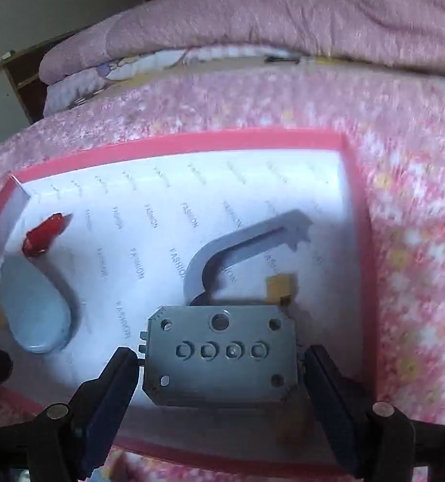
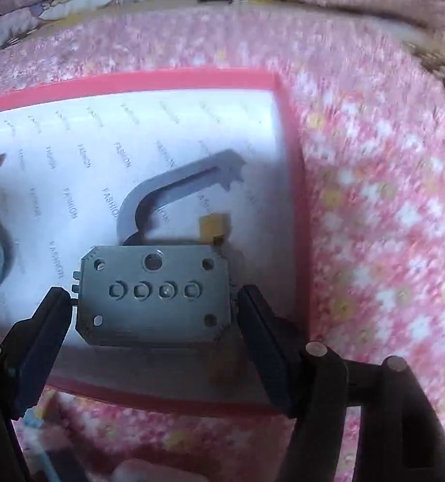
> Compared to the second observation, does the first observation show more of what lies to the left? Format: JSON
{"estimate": "yes"}
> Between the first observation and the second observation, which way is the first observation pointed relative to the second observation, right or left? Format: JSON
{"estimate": "left"}
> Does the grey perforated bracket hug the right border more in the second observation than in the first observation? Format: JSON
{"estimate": "no"}
